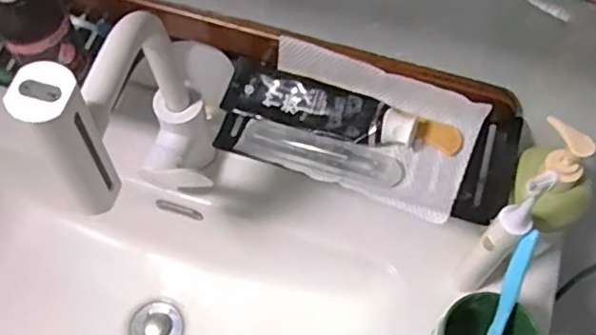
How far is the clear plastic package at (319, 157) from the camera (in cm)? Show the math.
Edges: (242, 135), (403, 178)
Actual size ≈ 14.6 cm
Apparent size = √((403 - 242)² + (178 - 135)²) = 167 px
Focal length ≈ 620 px
Distance from the camera = focal length × actual size / apparent size = 620 × 14.6 / 167 = 54.2 cm
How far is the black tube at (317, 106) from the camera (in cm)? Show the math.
Edges: (228, 85), (411, 142)
Actual size ≈ 17.0 cm
Apparent size = √((411 - 228)² + (142 - 85)²) = 192 px
Distance from the camera = focal length × actual size / apparent size = 620 × 17.0 / 192 = 54.9 cm
